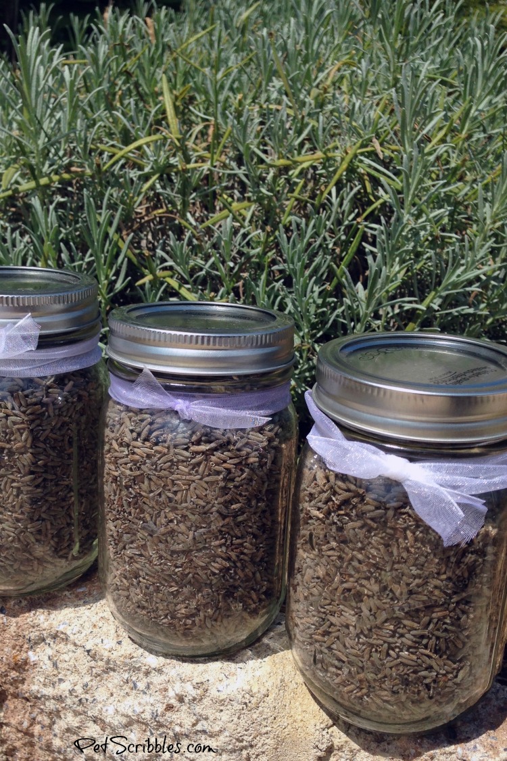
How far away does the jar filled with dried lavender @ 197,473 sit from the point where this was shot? 41.7 cm
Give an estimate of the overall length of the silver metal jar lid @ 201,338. 7.1 cm
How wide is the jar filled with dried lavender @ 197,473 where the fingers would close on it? 7.4 cm
